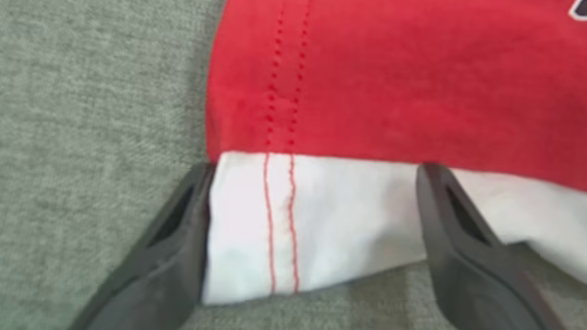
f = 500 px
Under 2 inches from the camera, point (383, 79)?

No

What's the distance to point (304, 300) from the camera position?

Seen from the camera, point (304, 300) lies at a depth of 3.9 inches.

What's the depth of point (394, 191) in this frame?

Along the camera's viewing axis, point (394, 191) is 4.3 inches out.

Give me the depth of point (413, 55).

Seen from the camera, point (413, 55) lies at a depth of 4.2 inches.

What depth does the camera see point (567, 87) at?

The depth at point (567, 87) is 4.3 inches.

